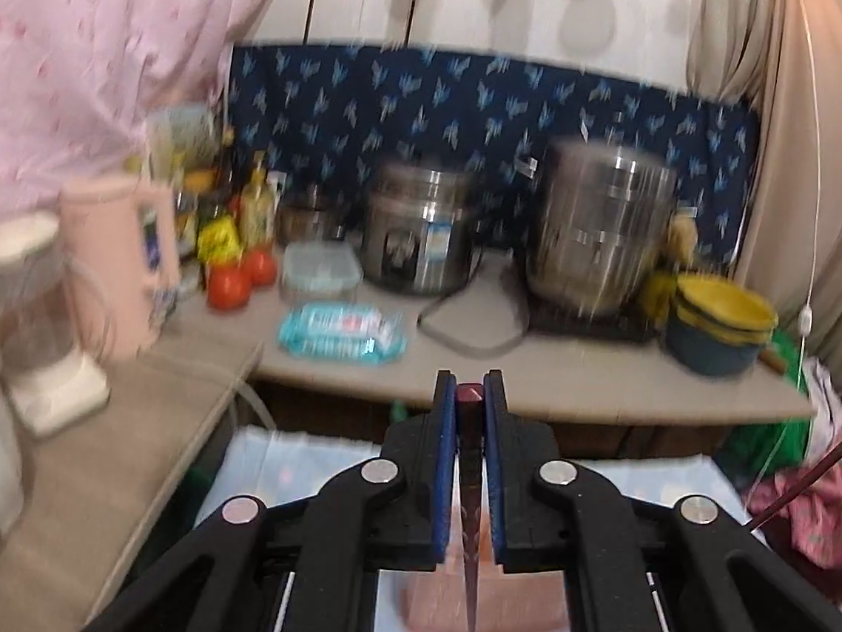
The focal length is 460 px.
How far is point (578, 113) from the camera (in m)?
1.08
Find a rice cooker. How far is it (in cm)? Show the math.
Pixel: (421, 236)
Opposite edges: (410, 294), (431, 167)
Span in the image = √((431 - 410)² + (294 - 167)²) = 129 px
Actual span ≈ 25.7 cm
Depth = focal length × actual span / span in the image = 460 × 25.7 / 129 = 91.6 cm
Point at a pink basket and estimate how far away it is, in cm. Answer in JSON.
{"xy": [513, 606], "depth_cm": 29.6}
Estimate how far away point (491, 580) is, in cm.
27.4
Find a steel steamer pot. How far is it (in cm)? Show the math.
Pixel: (606, 236)
Opposite edges: (578, 315), (621, 146)
Span in the image = √((621 - 578)² + (315 - 146)²) = 174 px
Actual span ≈ 33.5 cm
Depth = focal length × actual span / span in the image = 460 × 33.5 / 174 = 88.6 cm
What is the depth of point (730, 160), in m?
1.06
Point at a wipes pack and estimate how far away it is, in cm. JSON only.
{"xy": [343, 332], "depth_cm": 69.7}
